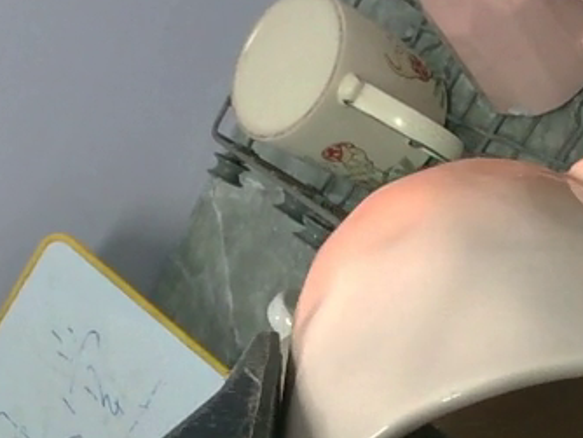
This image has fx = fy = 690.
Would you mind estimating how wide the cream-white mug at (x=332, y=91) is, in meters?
0.093 meters
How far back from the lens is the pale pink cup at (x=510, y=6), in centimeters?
35.6 centimeters
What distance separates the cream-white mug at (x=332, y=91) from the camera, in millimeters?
399 millimeters
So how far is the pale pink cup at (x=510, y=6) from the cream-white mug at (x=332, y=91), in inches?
4.2 inches
